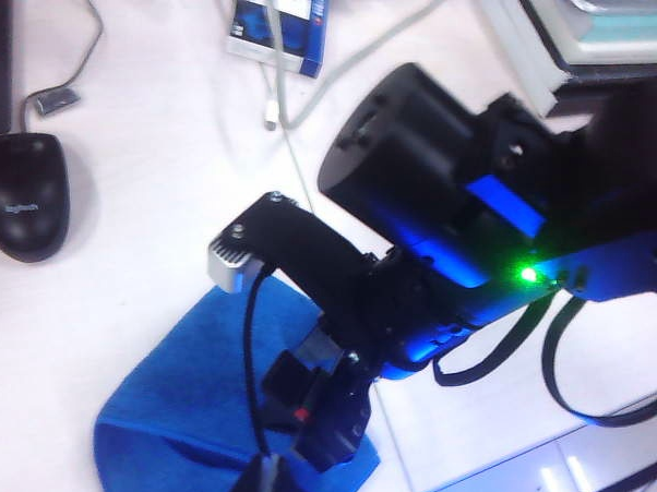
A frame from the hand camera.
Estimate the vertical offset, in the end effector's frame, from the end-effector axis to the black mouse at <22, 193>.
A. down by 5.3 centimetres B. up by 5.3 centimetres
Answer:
A.
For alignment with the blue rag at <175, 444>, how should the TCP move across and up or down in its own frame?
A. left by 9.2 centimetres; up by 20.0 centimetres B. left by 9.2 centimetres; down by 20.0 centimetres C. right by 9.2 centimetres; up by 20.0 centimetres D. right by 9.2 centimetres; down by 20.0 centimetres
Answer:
B.
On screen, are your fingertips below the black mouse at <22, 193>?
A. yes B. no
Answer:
A.
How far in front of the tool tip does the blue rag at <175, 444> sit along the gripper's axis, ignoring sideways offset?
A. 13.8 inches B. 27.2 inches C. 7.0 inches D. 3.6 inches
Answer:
C.
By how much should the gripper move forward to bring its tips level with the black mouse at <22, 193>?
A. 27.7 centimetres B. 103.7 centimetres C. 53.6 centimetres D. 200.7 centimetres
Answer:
A.
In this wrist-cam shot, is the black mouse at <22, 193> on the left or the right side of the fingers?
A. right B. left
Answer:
B.
